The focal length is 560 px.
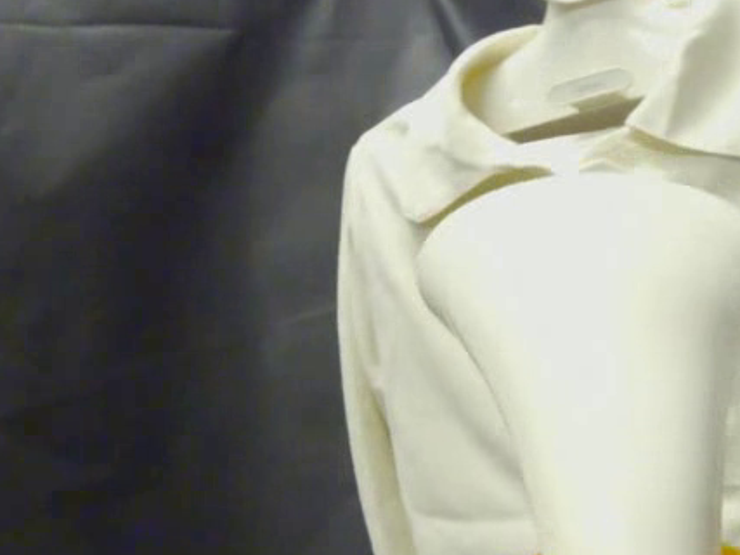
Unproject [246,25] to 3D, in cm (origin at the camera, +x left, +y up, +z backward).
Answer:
(22.7, 39.3, -72.0)

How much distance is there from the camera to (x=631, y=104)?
258 mm

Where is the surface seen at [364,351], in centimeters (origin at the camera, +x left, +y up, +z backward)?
(0.5, -5.4, -36.8)

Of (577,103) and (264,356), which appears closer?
(577,103)

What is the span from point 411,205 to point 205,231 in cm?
39.7

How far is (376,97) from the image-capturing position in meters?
0.765

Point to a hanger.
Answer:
[584,66]

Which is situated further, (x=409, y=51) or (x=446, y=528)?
(x=409, y=51)

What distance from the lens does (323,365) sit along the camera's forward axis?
63.9cm

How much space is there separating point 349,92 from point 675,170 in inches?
23.37

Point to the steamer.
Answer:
(609, 387)

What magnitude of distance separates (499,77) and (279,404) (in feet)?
1.494

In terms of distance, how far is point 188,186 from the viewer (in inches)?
25.92

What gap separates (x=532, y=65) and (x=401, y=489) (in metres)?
0.316

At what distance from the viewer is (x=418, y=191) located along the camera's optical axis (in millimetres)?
326

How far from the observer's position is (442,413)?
30.4 cm

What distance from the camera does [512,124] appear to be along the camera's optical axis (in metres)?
0.310

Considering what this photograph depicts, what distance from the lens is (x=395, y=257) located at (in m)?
0.335

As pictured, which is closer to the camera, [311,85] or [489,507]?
[489,507]
